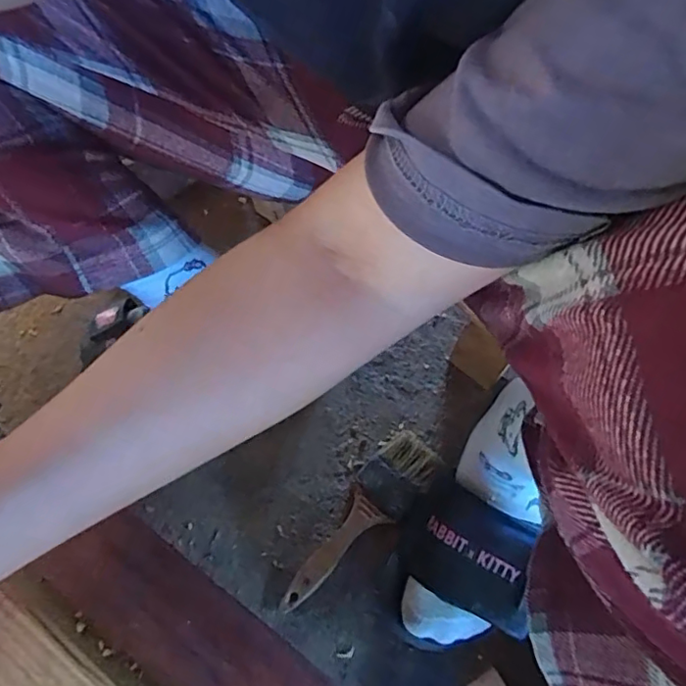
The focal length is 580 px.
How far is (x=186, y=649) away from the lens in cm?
31.9

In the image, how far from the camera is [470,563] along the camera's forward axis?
0.440m

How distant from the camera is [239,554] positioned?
0.509 m

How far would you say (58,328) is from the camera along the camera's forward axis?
591mm

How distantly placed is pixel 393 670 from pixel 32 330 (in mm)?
474

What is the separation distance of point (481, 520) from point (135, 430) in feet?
0.971

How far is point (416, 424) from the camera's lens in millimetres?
556

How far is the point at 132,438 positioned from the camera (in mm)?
219

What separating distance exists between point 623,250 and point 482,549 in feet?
1.035

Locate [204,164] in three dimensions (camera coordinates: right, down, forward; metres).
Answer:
(-0.101, -0.131, 0.421)

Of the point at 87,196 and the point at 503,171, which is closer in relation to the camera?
the point at 503,171

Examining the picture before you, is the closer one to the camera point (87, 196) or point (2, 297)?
point (87, 196)

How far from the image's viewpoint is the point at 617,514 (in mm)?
140

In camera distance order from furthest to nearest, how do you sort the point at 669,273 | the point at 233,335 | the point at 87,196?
1. the point at 87,196
2. the point at 233,335
3. the point at 669,273

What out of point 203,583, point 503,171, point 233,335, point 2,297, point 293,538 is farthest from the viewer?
point 293,538

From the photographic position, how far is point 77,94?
1.170 ft

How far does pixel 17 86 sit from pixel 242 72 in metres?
0.135

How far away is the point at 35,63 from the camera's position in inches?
13.25

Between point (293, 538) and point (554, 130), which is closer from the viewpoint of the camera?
point (554, 130)

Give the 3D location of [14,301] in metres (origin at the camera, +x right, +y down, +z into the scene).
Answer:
(-0.252, -0.032, 0.441)

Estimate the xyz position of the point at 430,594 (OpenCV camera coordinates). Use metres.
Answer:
(0.068, 0.195, 0.447)

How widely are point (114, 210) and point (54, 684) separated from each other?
29.0cm

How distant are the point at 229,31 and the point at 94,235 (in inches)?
6.46
